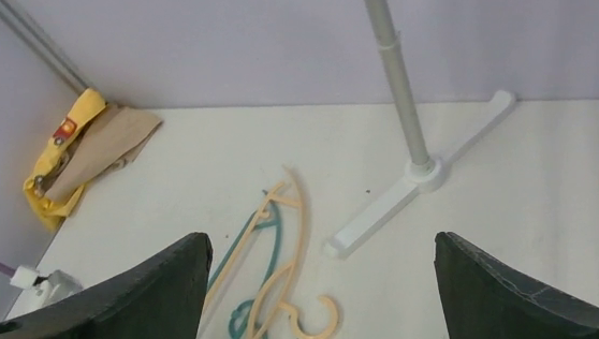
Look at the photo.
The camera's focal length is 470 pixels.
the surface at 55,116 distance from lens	99.1 cm
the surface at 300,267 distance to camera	67.4 cm
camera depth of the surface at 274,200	76.6 cm
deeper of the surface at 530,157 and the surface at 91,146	the surface at 91,146
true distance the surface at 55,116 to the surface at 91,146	11.8 cm
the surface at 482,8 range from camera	61.3 cm
